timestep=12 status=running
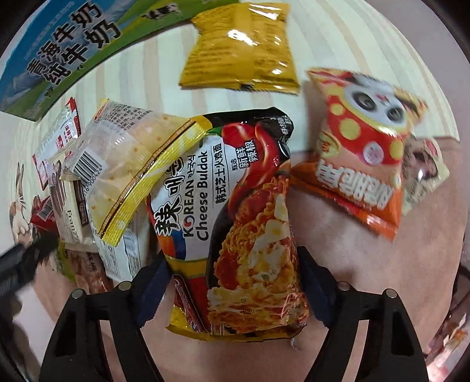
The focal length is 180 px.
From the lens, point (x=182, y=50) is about 17.8 cm away.
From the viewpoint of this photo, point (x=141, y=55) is 19.2 cm away.
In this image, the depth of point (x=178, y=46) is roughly 17.9 cm.
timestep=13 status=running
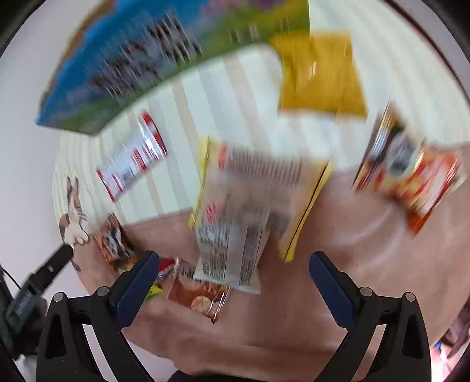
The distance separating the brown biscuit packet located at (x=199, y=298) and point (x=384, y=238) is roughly 23.7 cm.
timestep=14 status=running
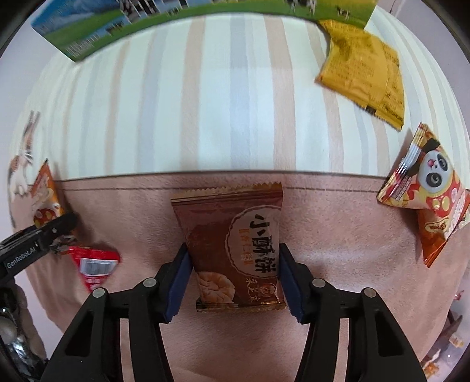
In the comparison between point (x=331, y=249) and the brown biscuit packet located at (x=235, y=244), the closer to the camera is the brown biscuit packet located at (x=235, y=244).
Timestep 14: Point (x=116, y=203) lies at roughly 14.1 cm from the camera.
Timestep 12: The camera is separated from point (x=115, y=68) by 20.0 cm.
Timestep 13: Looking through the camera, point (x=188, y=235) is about 21.3 cm away.
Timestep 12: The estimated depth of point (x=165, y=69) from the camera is 18.2 cm.
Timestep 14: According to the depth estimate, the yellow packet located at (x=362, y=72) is 9.8 cm from the camera.
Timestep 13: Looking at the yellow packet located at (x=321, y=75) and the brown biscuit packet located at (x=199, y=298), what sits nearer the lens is the yellow packet.
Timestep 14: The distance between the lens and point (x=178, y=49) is 12.0 cm.
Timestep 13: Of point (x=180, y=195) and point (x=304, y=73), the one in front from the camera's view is point (x=304, y=73).
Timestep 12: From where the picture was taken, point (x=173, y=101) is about 17.9 cm away.
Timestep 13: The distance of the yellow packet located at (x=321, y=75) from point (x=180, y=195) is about 19.6 cm.
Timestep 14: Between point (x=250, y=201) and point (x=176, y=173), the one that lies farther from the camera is point (x=176, y=173).
